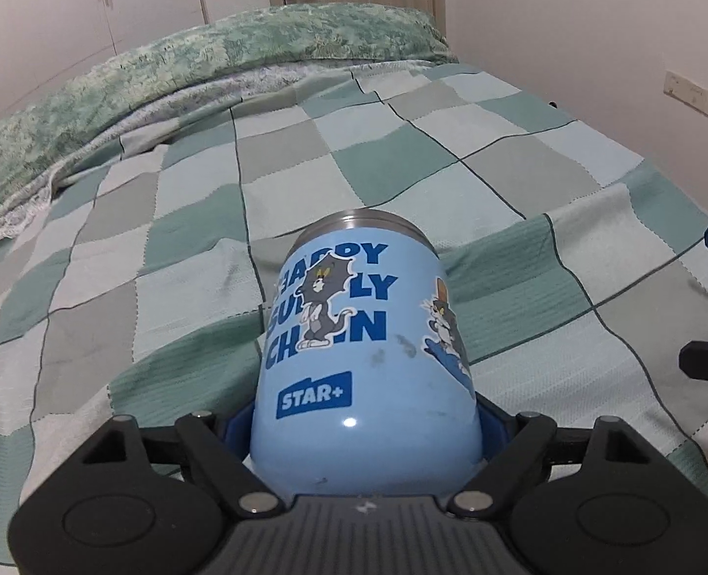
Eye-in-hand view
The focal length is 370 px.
Depth-wise, which is further back, the surface at column 559, row 219 or the light blue cartoon-print cup at column 365, row 370?
Answer:
the surface at column 559, row 219
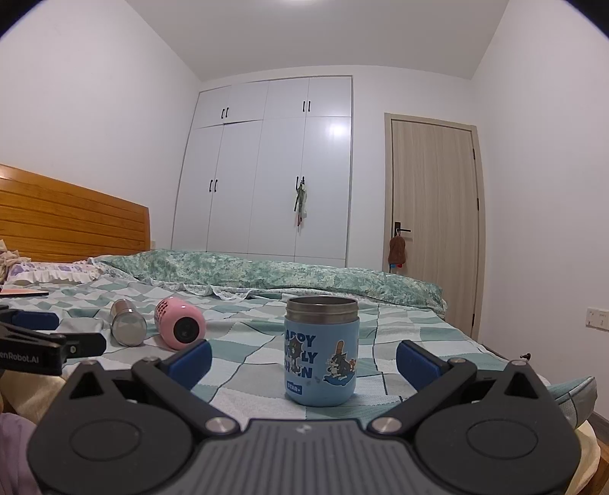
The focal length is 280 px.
Depth-wise, which is further back, the wooden headboard at column 68, row 224 or the surface at column 321, row 261?
Answer:
the surface at column 321, row 261
